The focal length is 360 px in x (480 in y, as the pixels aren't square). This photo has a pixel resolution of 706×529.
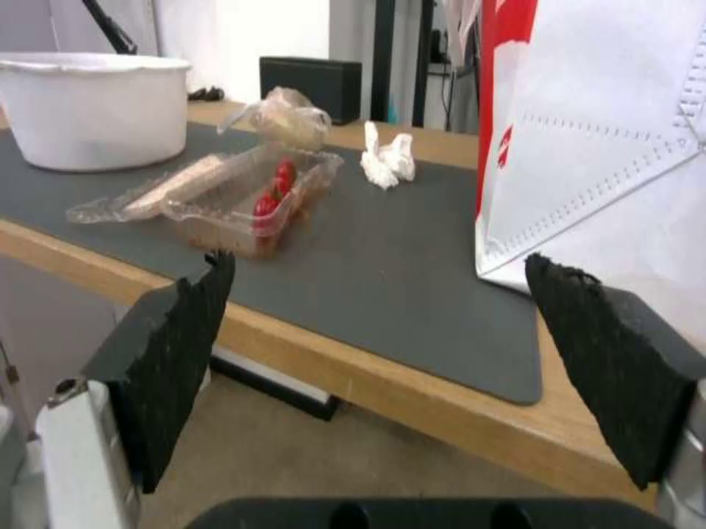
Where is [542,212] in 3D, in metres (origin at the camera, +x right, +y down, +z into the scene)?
(0.128, -0.027, 0.243)

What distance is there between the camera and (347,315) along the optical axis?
24.1 centimetres

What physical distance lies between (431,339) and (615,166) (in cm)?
13.5

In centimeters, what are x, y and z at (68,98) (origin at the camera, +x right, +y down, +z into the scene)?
(-30.6, -13.5, 38.2)

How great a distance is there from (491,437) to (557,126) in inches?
6.04

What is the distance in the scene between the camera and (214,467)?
1082 mm

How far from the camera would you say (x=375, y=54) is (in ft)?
3.055

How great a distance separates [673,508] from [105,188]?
475 mm

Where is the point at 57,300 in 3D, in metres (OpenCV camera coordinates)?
(-0.977, 0.085, 1.172)

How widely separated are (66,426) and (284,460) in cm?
115.6

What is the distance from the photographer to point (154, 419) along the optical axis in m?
0.076

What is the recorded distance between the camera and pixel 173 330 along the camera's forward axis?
0.085 m

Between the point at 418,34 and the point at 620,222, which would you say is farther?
the point at 418,34

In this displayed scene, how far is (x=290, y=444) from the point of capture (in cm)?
116.4

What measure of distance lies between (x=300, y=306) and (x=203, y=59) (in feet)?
3.185

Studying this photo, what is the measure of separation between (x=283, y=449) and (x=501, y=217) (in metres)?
1.056

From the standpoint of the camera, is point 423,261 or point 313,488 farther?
point 313,488

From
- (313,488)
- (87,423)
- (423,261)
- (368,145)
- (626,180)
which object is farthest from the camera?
(313,488)

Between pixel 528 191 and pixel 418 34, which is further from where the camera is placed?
pixel 418 34

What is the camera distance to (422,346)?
0.724ft

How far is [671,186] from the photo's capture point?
0.199 m

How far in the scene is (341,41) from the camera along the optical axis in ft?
2.978

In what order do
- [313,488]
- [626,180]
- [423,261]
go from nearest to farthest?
[626,180] → [423,261] → [313,488]
